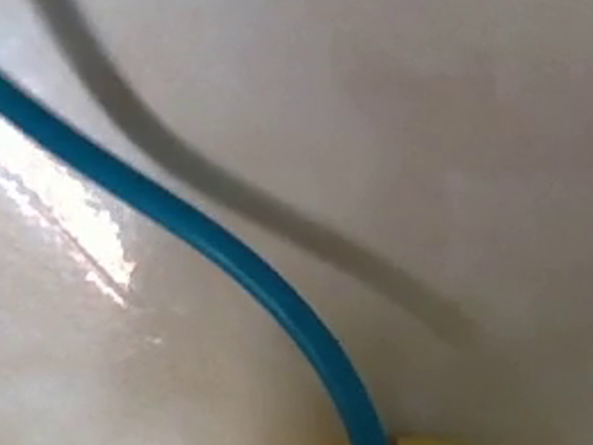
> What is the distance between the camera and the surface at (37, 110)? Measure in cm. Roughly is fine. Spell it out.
Eight centimetres
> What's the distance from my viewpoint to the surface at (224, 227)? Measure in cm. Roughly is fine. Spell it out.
Eight centimetres
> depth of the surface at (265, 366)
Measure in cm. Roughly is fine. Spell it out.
Nine centimetres
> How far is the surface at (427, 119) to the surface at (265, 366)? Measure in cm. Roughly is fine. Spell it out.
Three centimetres
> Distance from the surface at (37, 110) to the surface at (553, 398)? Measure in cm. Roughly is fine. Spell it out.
Six centimetres
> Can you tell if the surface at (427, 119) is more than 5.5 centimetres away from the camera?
Yes
